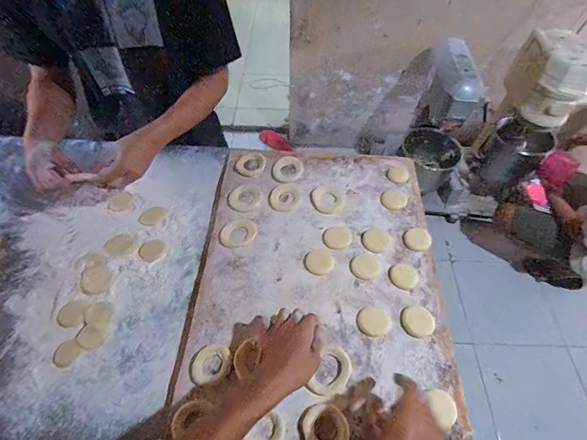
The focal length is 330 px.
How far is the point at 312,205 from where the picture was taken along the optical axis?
0.681 meters

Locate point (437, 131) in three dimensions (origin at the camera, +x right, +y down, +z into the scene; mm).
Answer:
(665, -410, 1535)

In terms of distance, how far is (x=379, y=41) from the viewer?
5.594 ft

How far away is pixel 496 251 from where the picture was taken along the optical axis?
168.8 cm

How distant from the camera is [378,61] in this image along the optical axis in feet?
5.773

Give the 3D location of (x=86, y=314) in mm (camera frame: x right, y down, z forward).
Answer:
(-350, 160, 560)

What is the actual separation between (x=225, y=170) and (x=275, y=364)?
0.456 meters

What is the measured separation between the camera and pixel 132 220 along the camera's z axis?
676mm

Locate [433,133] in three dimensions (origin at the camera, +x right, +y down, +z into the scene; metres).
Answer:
(0.658, -0.406, 1.559)

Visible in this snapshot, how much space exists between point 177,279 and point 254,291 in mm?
149

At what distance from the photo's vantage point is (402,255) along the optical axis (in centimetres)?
61.6

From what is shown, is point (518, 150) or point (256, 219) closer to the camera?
point (256, 219)

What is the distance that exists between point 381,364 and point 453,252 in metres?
1.365

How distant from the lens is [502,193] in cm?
168.4

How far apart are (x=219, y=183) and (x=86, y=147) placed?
340 millimetres

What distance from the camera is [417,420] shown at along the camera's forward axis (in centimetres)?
36.4

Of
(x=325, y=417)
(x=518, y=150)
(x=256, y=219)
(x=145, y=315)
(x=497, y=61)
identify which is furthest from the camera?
(x=497, y=61)

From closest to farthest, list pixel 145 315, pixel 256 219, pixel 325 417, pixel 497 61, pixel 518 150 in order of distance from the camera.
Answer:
pixel 325 417 < pixel 145 315 < pixel 256 219 < pixel 518 150 < pixel 497 61

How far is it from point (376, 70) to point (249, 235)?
1.515 meters

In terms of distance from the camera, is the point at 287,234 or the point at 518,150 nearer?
the point at 287,234

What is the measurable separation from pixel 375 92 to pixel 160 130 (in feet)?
4.840

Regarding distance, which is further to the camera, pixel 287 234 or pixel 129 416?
pixel 287 234

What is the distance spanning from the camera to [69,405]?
494mm
